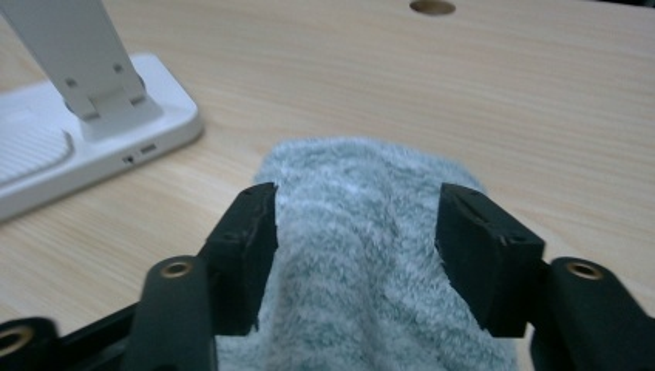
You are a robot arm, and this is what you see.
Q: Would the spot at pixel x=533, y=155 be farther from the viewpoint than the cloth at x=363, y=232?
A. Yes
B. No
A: A
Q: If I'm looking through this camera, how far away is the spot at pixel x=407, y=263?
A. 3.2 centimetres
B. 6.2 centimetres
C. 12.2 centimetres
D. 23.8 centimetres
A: C
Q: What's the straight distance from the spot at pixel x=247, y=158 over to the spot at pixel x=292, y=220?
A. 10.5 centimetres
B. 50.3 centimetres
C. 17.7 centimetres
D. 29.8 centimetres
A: A
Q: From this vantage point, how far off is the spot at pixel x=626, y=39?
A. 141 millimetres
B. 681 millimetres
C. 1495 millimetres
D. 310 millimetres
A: D
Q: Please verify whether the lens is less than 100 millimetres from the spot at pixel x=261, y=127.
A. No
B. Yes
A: A
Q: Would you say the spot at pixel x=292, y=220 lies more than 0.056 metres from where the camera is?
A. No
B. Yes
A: B
